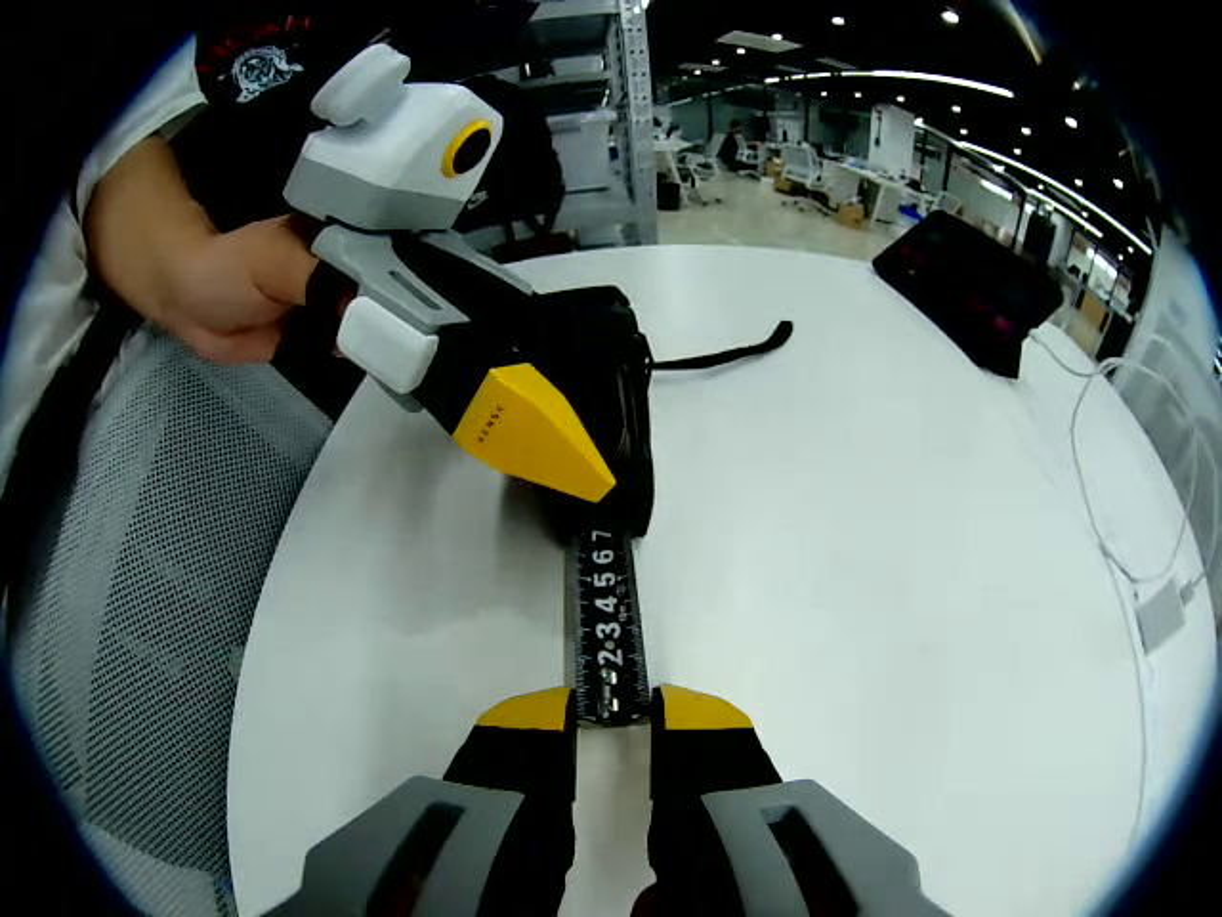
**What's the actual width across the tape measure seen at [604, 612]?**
0.022 m

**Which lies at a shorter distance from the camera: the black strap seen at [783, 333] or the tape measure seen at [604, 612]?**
the tape measure

